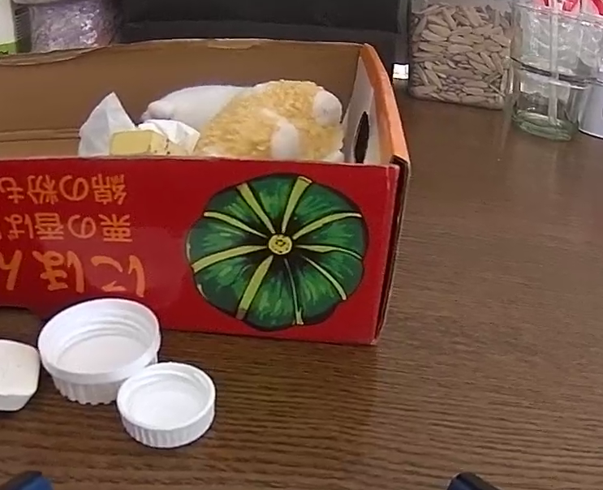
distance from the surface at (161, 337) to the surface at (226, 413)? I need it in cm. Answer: 4.5
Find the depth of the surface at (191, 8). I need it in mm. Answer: 526
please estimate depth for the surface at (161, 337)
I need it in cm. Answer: 21.4
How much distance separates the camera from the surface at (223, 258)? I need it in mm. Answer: 199
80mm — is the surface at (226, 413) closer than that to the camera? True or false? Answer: False.
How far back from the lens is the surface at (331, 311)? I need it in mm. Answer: 207
